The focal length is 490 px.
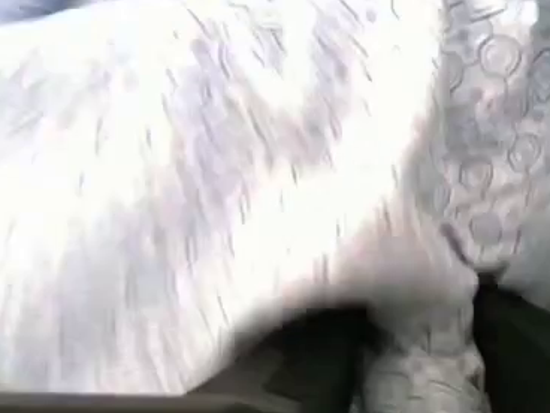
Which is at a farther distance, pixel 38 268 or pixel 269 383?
pixel 38 268

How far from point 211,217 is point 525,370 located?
0.058m

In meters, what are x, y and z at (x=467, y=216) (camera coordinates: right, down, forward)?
(0.035, 0.002, 0.084)

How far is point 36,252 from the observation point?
9.5cm

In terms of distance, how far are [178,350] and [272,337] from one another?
17 mm

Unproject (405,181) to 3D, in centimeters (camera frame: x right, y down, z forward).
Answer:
(2.1, -0.4, 7.5)

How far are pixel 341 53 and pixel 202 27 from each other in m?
0.028

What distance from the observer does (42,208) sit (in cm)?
9.8

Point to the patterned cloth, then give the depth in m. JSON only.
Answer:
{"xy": [428, 341], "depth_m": 0.083}

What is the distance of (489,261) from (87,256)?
72mm

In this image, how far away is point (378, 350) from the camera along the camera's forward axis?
0.284 feet

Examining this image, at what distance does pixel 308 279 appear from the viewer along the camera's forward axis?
73 mm

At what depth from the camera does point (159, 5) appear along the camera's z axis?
10.5cm

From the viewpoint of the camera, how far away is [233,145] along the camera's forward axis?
0.090 m

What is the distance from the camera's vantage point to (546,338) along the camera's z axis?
0.068 m

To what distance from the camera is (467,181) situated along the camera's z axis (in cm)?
8.5

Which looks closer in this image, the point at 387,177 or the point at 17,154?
the point at 387,177
